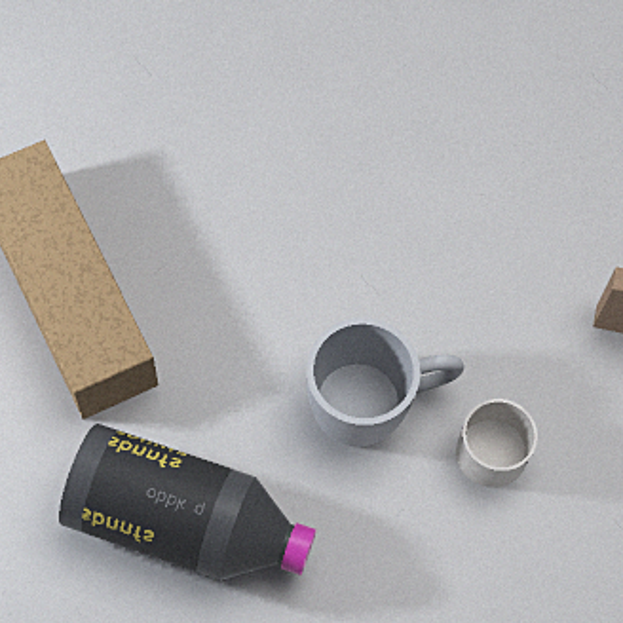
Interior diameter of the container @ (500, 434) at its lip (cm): 4 centimeters
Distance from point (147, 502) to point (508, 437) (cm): 25 centimeters
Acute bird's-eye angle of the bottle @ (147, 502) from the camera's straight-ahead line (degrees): 75 degrees
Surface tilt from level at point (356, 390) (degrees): 0 degrees
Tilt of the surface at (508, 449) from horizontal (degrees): 0 degrees
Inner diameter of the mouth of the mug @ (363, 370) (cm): 6 centimeters
